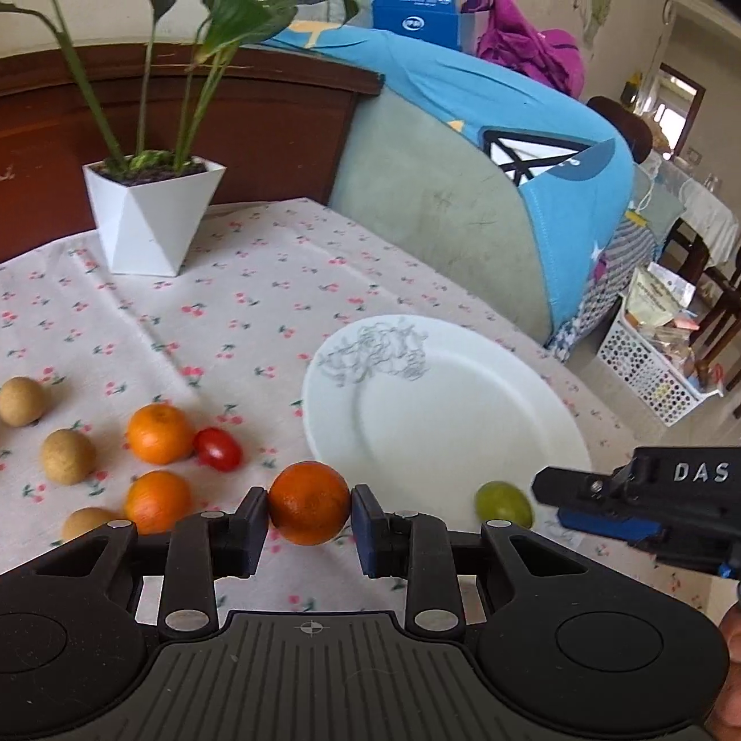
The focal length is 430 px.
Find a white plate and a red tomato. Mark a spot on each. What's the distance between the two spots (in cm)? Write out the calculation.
White plate: at (449, 422), depth ≈ 26.3 cm
Red tomato: at (216, 449), depth ≈ 20.1 cm
Gap in the image plane ≈ 13.4 cm
Depth gap = 26.3 - 20.1 = 6.2 cm
Distance = √(gap in the image plane² + depth gap²) = √(13.4² + 6.2²) = 14.8 cm
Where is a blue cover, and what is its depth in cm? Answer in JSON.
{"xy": [561, 214], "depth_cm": 32.8}
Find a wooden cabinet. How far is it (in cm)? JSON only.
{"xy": [27, 160], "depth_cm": 23.9}
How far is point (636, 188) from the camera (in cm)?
117.4
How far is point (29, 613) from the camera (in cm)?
5.3
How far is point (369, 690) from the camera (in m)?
0.046
